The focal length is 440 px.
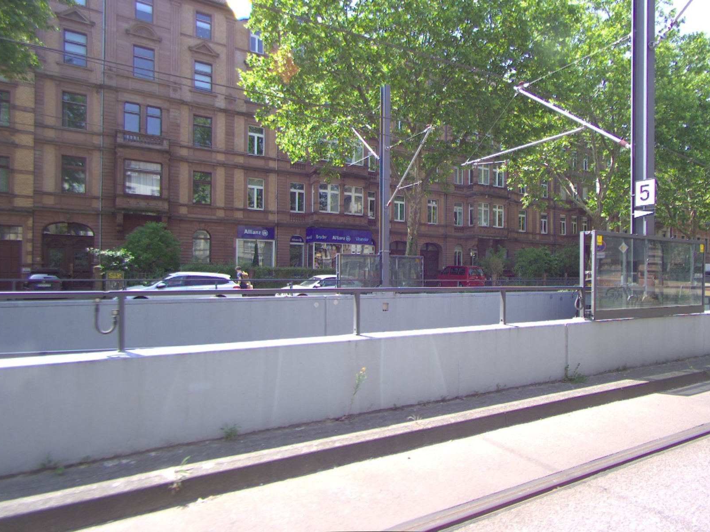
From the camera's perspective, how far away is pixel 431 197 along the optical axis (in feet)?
135

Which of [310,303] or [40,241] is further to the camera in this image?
[40,241]

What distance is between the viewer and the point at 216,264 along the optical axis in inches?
980

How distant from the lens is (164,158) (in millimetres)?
28010

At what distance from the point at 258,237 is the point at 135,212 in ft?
25.6

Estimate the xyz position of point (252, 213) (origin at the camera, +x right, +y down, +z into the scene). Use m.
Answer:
(-7.22, -3.60, 31.71)

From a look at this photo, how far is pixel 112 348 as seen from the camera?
33.7ft

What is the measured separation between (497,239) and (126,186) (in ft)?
105

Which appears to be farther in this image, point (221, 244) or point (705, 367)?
point (221, 244)

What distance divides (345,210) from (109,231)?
1568 centimetres

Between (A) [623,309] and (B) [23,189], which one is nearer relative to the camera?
(A) [623,309]

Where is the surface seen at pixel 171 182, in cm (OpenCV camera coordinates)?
(-1180, -519, 2918)

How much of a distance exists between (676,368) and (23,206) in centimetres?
3076

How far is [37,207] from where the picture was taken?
26.1m

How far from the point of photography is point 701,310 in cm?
724

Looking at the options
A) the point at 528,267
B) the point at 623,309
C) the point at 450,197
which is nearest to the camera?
the point at 623,309

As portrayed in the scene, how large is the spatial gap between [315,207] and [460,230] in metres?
15.1

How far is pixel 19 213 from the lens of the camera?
25727 millimetres

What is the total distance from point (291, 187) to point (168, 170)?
8270 mm

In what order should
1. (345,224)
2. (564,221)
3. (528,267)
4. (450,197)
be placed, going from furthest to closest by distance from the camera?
(564,221) → (450,197) → (528,267) → (345,224)

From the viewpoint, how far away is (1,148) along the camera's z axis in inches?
999

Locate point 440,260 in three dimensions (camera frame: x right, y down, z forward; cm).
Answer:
(785, -48, 3952)

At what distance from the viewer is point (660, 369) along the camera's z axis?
5.94 m
